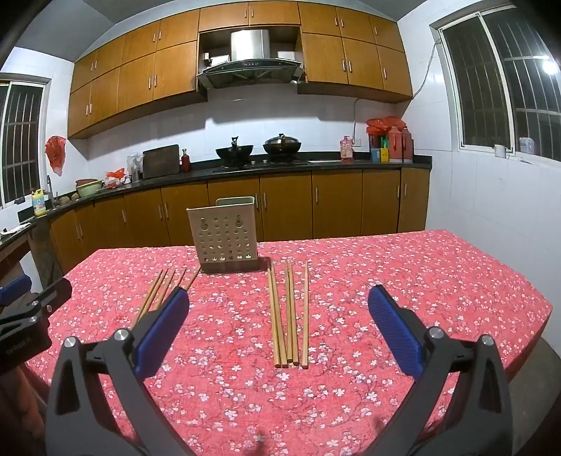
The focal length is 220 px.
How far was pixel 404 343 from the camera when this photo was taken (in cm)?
6.8

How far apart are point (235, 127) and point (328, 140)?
92.5cm

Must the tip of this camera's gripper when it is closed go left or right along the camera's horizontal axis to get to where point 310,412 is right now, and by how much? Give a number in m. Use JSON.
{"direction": "right", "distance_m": 0.030}

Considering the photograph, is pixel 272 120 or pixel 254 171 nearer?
pixel 254 171

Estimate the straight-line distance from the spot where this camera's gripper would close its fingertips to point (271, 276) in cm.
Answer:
29.6

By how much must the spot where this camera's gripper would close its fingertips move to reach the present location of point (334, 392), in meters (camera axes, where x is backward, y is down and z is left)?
(-0.051, 0.141, -0.058)

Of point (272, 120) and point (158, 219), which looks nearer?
point (158, 219)

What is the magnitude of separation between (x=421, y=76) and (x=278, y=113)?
1.509m

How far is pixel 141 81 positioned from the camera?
50.45 inches

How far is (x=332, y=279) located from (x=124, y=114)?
225.0 cm

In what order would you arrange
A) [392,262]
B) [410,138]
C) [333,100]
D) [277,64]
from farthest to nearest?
[333,100]
[410,138]
[277,64]
[392,262]

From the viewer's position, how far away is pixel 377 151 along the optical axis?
1888 millimetres

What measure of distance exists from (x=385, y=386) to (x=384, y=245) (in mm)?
416

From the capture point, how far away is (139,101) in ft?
4.429

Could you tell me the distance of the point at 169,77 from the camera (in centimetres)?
131.8

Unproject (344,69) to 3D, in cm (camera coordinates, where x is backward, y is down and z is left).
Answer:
(-145.1, -140.0, -57.2)

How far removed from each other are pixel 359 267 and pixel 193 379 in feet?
1.226

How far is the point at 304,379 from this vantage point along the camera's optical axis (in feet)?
0.664

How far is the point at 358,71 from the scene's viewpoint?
4.789ft

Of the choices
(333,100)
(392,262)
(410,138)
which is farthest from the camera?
(333,100)

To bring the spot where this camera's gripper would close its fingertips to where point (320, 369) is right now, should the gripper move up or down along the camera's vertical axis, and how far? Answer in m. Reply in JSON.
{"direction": "down", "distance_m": 0.130}

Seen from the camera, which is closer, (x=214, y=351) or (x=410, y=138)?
(x=214, y=351)

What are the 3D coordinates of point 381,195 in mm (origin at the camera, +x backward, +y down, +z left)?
(-1632, -280, -840)

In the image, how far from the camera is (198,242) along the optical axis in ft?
1.379

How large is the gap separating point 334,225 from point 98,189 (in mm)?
2401

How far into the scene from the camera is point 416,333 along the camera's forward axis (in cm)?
6.6

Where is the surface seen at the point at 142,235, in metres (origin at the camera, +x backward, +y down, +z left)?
(-1.532, 0.054, 1.143)
